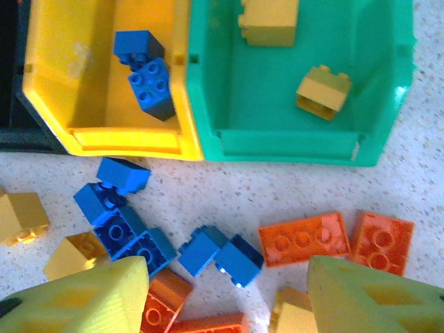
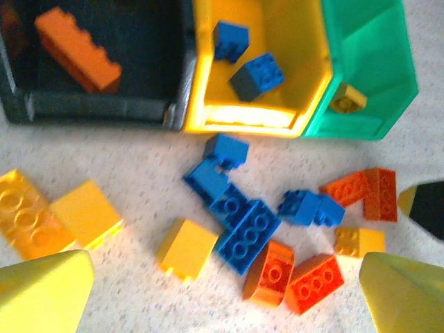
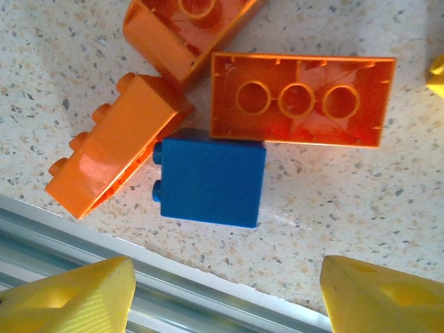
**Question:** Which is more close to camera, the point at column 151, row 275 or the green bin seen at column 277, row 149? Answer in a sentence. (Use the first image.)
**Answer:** It looks like the green bin seen at column 277, row 149 is nearer.

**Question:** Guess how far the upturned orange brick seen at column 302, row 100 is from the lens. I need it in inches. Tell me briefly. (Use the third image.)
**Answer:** Depth: 4.0 in.

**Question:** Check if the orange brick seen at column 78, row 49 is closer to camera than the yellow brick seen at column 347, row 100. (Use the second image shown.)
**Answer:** yes

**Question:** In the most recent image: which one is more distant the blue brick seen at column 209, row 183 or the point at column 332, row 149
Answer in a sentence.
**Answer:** It would be the point at column 332, row 149.

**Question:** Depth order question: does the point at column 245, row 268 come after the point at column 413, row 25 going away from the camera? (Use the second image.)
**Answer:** no

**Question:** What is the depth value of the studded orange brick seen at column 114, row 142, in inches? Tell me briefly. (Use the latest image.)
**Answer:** Around 4.0 in.

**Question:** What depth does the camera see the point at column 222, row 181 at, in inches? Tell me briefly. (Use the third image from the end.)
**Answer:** 9.3 in or so.

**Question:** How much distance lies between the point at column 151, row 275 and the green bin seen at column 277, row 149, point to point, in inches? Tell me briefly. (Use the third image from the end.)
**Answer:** Somewhere around 5.7 in.

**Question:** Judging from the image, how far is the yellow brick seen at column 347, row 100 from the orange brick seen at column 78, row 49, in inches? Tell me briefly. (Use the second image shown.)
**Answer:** roughly 10.9 in

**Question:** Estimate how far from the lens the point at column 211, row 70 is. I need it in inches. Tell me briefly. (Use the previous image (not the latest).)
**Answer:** Looks like 10.7 in.

